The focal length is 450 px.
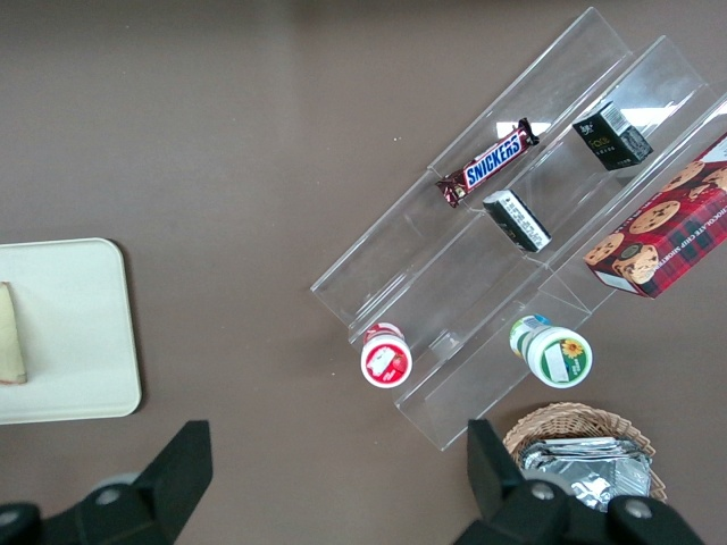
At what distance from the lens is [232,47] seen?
0.595 metres

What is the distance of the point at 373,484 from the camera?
0.652 meters

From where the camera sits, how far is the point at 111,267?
2.059ft

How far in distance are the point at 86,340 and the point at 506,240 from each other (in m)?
0.602

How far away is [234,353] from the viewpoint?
0.638 meters

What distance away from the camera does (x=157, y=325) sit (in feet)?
2.091

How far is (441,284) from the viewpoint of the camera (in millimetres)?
621

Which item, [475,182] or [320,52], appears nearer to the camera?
[475,182]

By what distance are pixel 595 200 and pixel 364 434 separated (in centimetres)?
45.0

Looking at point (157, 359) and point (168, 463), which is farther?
point (157, 359)

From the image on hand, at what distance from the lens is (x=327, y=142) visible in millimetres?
606

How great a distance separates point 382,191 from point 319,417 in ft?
1.085

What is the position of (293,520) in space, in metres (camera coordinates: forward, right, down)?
(0.660, -0.112, 0.367)

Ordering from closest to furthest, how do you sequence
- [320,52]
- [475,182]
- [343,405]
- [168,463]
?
[168,463]
[475,182]
[320,52]
[343,405]

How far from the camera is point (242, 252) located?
62.4 centimetres

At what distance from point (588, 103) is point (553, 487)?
562 millimetres

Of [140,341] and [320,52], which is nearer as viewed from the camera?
[320,52]

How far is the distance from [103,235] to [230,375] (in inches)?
10.23

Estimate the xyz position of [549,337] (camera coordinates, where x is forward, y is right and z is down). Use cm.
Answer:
(38.5, 15.2, 5.9)

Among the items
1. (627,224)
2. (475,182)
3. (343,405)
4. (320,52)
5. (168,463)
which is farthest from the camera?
(343,405)

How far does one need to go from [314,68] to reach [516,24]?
26.8 cm

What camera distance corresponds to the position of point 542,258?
0.576 meters

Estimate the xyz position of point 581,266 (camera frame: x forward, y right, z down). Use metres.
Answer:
(0.539, 0.251, -0.003)
